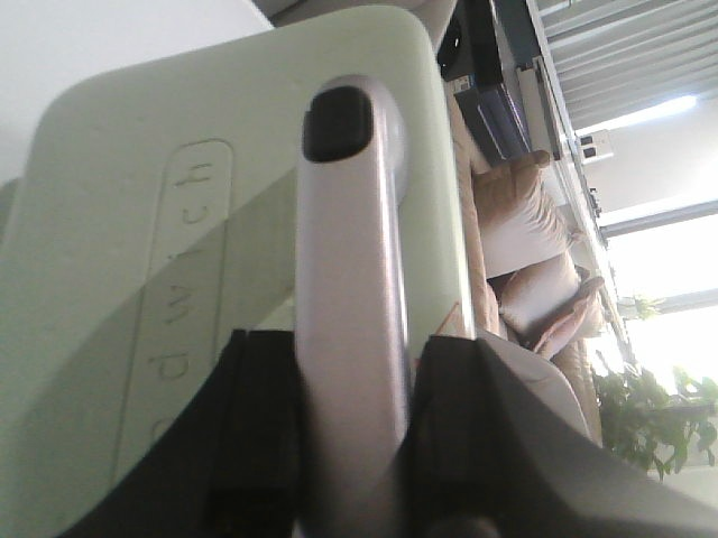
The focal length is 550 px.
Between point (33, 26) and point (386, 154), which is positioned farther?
point (33, 26)

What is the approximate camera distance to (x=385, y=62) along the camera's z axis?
0.17 metres

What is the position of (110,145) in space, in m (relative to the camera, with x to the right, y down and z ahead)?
(-0.082, -0.032, 0.182)

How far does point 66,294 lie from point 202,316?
46 mm

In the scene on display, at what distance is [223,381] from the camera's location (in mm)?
93

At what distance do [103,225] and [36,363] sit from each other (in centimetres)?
4.3

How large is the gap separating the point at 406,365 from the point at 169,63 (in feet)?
0.48

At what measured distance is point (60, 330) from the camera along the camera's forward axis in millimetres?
159

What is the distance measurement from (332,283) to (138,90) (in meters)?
0.13

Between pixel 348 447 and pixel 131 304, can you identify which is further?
pixel 131 304

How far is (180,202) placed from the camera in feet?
0.54

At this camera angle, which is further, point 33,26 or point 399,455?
point 33,26

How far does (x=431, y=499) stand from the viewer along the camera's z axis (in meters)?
0.08

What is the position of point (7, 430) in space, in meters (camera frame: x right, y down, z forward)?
(-0.097, 0.051, 0.152)

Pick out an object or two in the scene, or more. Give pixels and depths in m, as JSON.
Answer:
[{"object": "lid handle", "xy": [347, 281], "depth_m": 0.098}]

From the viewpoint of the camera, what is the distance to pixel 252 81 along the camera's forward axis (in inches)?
6.96

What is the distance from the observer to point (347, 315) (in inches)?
3.79

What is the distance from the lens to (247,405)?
0.09 metres
